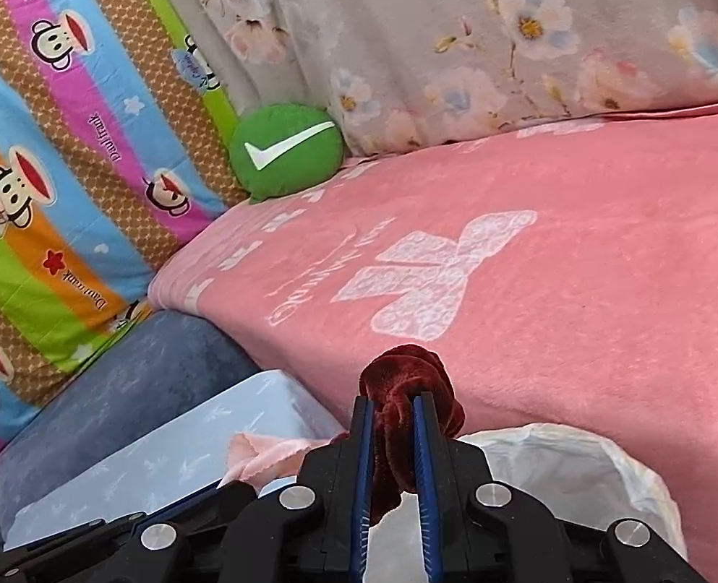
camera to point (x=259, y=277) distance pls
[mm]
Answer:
842 millimetres
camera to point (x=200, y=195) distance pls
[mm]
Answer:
1275 millimetres
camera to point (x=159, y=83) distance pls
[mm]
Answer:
1126 millimetres
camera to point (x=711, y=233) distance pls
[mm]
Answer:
371 millimetres
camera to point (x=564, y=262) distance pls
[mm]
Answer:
468 millimetres
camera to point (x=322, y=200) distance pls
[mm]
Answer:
1087 millimetres
